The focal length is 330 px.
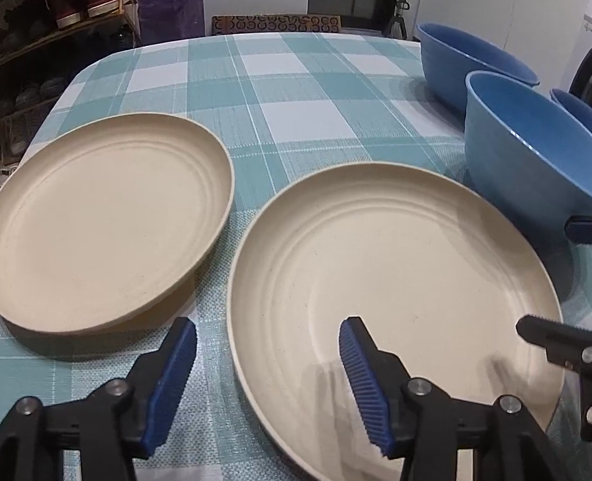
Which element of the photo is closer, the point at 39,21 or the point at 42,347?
the point at 42,347

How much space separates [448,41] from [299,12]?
92.5 centimetres

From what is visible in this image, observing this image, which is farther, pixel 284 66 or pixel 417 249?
pixel 284 66

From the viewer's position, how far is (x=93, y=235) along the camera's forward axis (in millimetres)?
188

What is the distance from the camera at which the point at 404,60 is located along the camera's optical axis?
0.443m

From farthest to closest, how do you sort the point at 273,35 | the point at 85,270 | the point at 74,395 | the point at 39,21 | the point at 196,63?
the point at 39,21, the point at 273,35, the point at 196,63, the point at 85,270, the point at 74,395

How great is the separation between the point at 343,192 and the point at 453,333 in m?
0.111

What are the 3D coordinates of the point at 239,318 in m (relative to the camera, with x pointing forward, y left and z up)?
(0.142, 0.025, -0.035)

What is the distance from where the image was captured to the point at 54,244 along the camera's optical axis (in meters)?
0.177

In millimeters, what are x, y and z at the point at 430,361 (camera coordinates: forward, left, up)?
(157, -74, -65)

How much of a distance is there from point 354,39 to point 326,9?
151.6cm

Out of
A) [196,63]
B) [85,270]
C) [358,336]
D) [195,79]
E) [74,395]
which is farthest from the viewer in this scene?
[196,63]

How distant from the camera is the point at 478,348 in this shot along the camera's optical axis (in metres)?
0.163

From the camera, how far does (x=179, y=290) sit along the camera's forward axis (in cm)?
17.4

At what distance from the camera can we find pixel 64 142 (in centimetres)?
22.0

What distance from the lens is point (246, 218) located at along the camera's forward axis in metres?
0.213

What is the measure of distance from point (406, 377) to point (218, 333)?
0.352 feet

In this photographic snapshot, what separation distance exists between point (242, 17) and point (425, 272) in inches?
45.19

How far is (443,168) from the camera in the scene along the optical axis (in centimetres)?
27.0

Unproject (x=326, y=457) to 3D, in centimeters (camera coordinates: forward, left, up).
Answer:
(11.6, -1.5, -9.3)

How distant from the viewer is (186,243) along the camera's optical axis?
7.62 inches

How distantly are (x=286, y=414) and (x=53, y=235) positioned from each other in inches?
7.57
